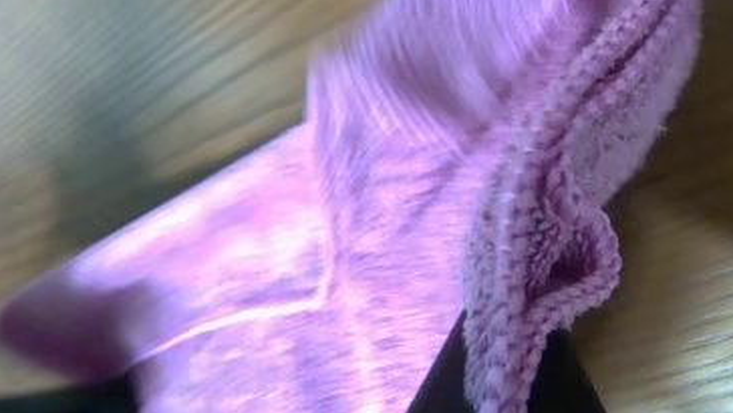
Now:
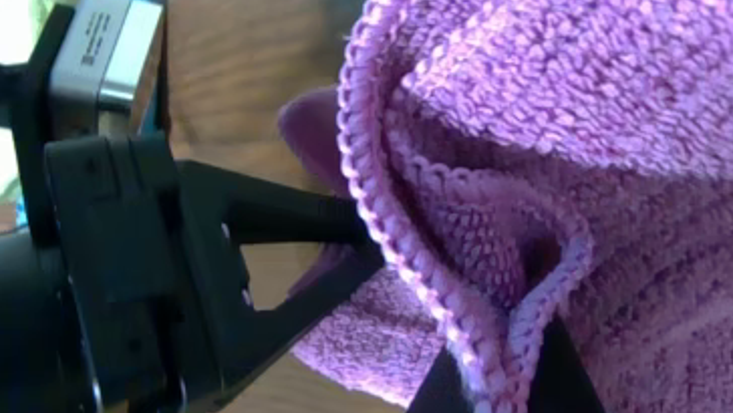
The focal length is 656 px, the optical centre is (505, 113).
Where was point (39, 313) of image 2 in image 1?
out of view
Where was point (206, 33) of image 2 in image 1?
out of view
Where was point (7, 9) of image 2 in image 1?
out of view
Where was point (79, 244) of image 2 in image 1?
out of view
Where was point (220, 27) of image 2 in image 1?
out of view
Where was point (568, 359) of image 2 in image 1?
on the gripper
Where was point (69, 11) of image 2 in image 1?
out of view
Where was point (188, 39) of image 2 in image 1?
out of view
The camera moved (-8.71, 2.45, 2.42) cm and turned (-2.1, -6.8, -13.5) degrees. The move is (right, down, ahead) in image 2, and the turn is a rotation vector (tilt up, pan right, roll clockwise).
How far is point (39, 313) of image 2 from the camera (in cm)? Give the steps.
Match in image 1: out of view, so can't triangulate
Depth by eye ≈ 15.7 cm
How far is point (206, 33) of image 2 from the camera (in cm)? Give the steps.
Match in image 1: out of view, so can't triangulate
Depth by eye ≈ 36.5 cm
